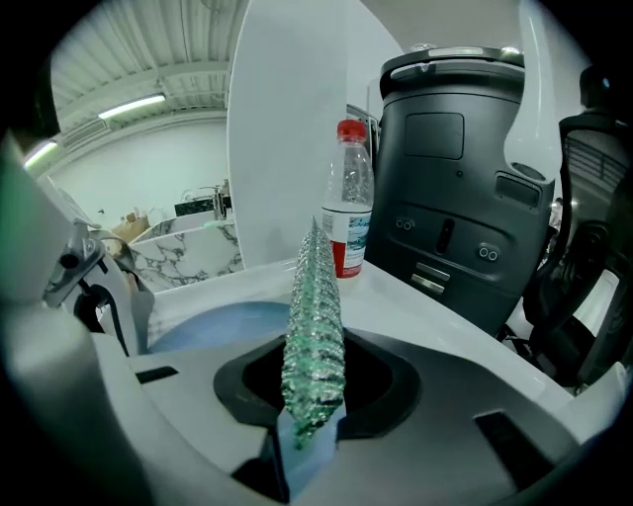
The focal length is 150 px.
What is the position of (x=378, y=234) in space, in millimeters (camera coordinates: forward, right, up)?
(477, 196, 64)

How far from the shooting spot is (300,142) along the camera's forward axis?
24.6cm

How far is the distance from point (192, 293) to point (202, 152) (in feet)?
11.96

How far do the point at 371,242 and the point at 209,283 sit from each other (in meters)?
0.47

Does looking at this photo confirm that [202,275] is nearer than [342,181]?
No

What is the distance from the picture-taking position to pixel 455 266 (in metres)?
0.31

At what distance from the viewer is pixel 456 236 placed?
0.29 meters

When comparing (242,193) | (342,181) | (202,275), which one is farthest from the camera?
(202,275)

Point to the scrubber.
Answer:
(315,317)

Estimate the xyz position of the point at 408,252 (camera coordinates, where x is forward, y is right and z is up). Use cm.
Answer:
(40.3, 26.4, 0.4)

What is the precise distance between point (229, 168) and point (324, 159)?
0.620ft

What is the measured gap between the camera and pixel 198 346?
129 mm

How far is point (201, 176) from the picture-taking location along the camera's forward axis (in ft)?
7.93

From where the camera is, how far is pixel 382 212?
1.481 ft

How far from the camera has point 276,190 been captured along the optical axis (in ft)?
0.87

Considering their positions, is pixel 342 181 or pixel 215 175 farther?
pixel 215 175

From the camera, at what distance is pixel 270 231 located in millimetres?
293

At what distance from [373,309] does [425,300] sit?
77 millimetres
